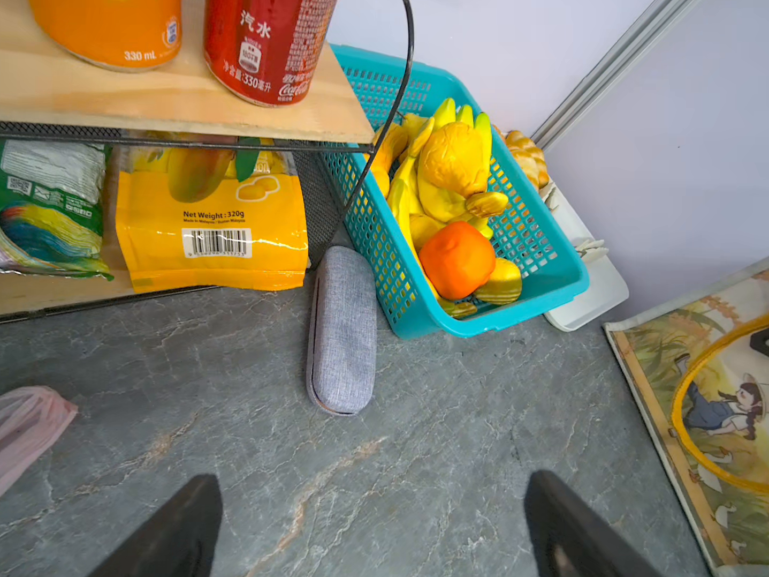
- Suppose something hits the red can at (269, 12) on the side opposite the orange can at (112, 16). Does the red can at (269, 12) move right or left in the image?
- Left.
- Pushing the red can at (269, 12) leftward: does that bring it nearer the image centre?
- No.
